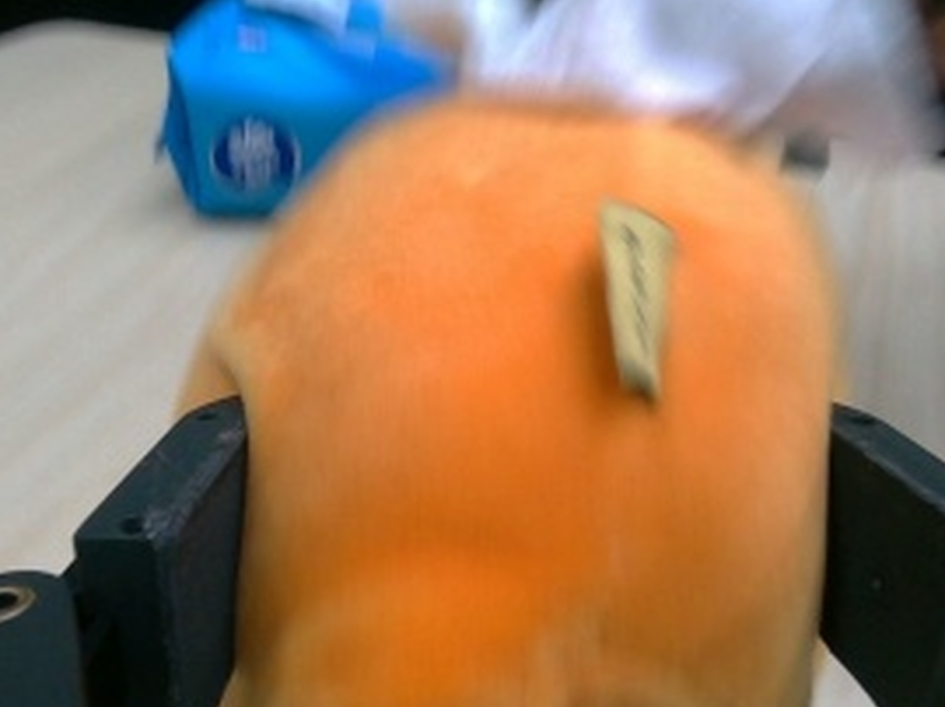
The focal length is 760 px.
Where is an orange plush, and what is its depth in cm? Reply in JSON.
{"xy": [519, 477], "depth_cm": 6.9}
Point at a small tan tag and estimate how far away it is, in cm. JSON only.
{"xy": [635, 299], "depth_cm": 7.2}
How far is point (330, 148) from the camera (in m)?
0.297
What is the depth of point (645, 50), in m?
0.109
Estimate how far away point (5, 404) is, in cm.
23.7
